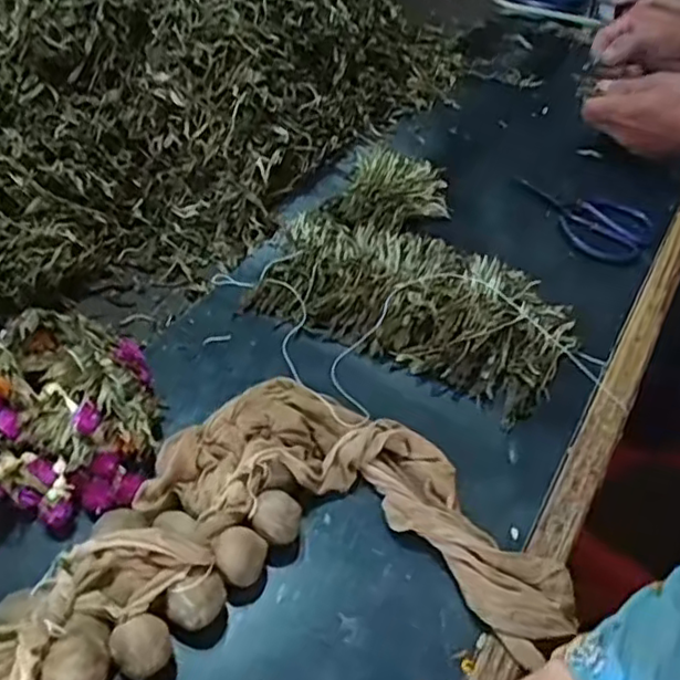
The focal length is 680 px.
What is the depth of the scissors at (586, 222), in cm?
68.1
